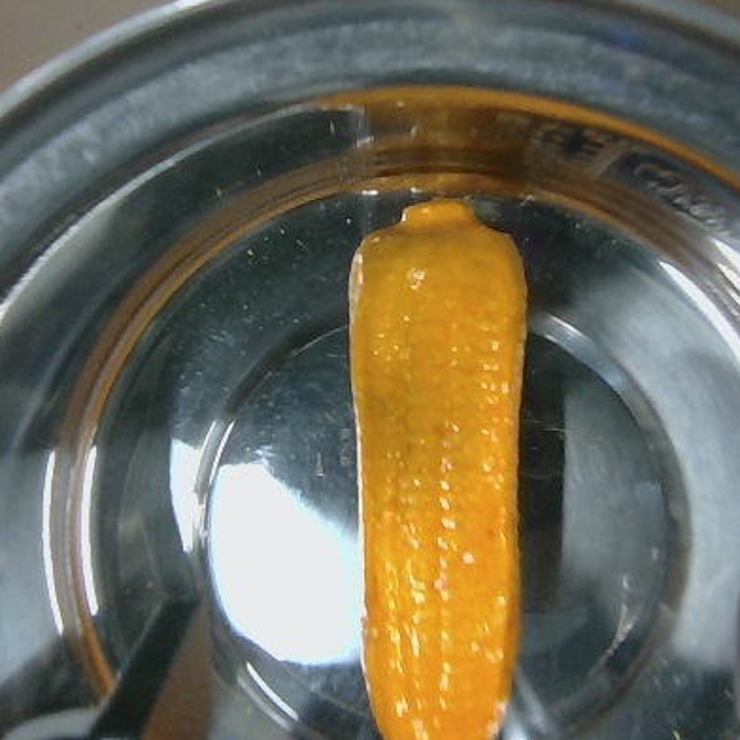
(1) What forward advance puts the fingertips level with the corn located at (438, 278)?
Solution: 0.051 meters
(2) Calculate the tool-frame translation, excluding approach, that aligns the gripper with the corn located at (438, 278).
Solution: left by 0.004 meters / up by 0.059 meters
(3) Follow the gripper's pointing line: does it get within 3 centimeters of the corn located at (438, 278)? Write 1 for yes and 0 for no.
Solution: 0
